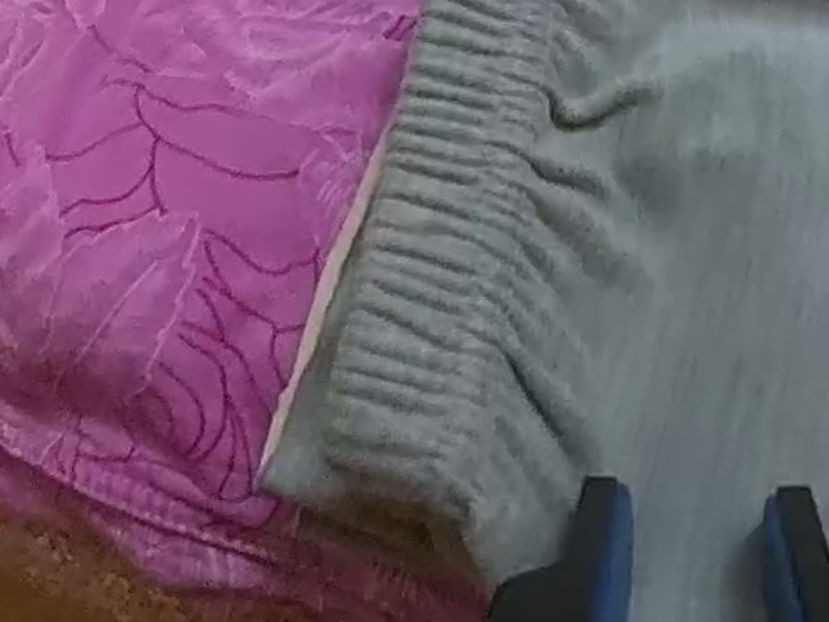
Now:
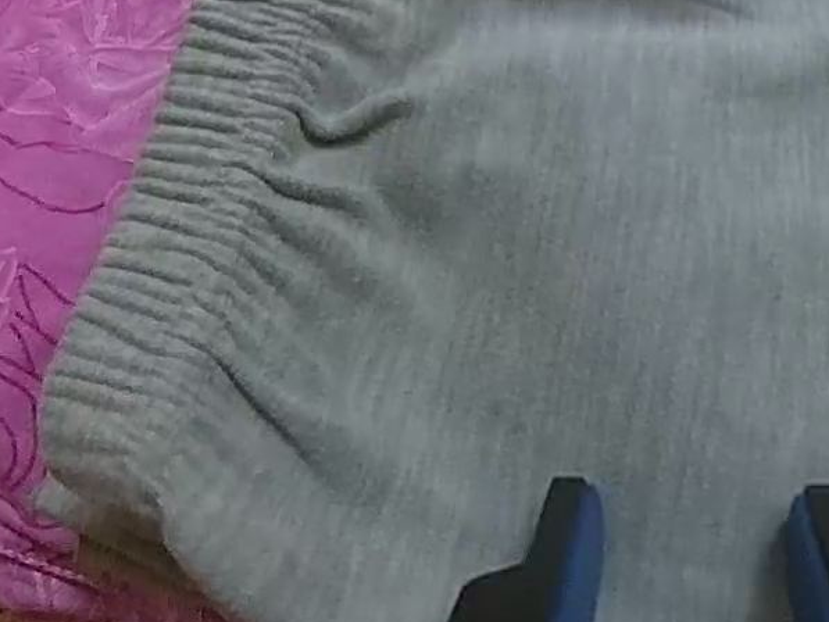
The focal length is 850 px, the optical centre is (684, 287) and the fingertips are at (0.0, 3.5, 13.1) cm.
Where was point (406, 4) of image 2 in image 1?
out of view
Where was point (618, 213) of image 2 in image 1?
out of view
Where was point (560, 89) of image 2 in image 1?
[780, 81]
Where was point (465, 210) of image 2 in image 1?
[701, 194]
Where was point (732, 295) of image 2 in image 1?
out of view
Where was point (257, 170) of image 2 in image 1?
[520, 151]
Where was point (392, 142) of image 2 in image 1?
[630, 127]
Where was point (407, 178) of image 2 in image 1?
[648, 162]
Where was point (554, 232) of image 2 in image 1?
[789, 214]
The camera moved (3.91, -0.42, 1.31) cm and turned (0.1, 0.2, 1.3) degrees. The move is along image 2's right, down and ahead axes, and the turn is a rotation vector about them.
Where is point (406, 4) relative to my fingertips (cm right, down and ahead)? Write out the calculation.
In image 1: out of view, so can't triangulate
Depth ≈ 14.7 cm
Right of the camera ≈ -5.2 cm
Down from the camera ≈ -5.3 cm
Offset = (right, down, depth) − fingertips = (-5.2, -5.3, 14.7) − (0.0, 3.5, 13.1) = (-5.2, -8.8, 1.6) cm
Between the fingers? no
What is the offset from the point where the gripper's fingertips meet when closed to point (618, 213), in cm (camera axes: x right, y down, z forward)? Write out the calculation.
In image 1: out of view, so can't triangulate
Depth ≈ 13.9 cm
Right of the camera = (x − centre x) × depth ÷ focal length = (618 − 684) × 13.9 ÷ 850 = -1.1 cm
Down from the camera = (y − centre y) × depth ÷ focal length = (213 − 287) × 13.9 ÷ 850 = -1.2 cm
Offset = (right, down, depth) − fingertips = (-1.1, -1.2, 13.9) − (0.0, 3.5, 13.1) = (-1.1, -4.7, 0.8) cm
Between the fingers? no
